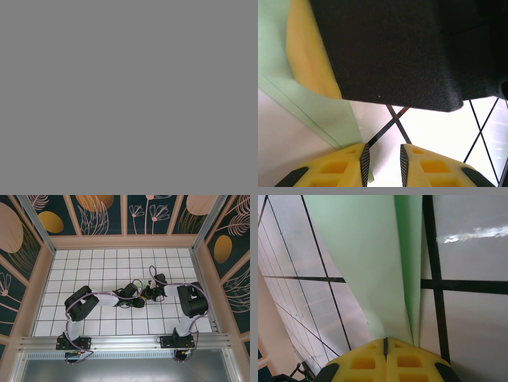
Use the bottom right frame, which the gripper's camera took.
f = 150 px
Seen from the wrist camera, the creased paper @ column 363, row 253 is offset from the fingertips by 12 mm left.
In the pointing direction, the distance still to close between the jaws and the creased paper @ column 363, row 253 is 13 mm.
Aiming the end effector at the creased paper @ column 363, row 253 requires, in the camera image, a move up.
